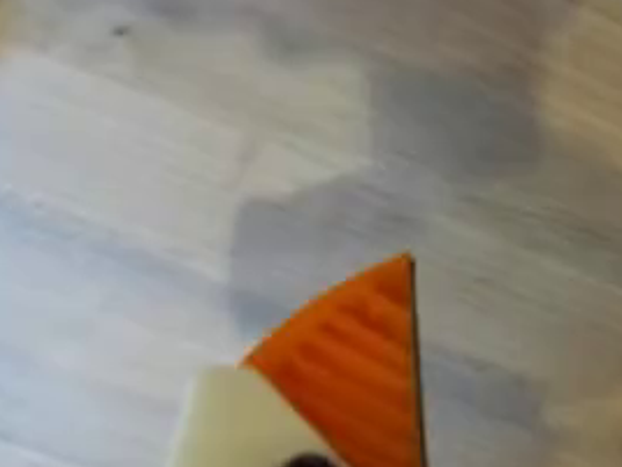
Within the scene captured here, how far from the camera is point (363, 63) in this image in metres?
0.293

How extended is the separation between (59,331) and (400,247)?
0.121 m

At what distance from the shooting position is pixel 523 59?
29.2cm

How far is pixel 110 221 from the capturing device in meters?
0.299

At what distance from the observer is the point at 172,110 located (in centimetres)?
29.5

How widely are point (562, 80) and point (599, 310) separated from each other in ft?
0.275

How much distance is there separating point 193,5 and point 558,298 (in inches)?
6.34

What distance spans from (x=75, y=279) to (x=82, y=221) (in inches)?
0.79

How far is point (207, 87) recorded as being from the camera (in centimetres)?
29.4

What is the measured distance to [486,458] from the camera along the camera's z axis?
0.306 metres

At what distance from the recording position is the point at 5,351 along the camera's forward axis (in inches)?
11.93

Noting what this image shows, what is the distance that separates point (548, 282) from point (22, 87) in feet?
0.626

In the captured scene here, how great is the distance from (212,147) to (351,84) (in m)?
0.052

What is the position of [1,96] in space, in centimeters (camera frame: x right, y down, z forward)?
(-10.0, -4.4, 29.5)

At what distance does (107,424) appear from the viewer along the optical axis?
0.305 m

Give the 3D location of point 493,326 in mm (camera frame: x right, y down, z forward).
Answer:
(66, 34, 301)

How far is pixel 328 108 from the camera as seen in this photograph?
29.4cm

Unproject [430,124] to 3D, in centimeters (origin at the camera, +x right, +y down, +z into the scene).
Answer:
(4.2, -3.8, 29.4)
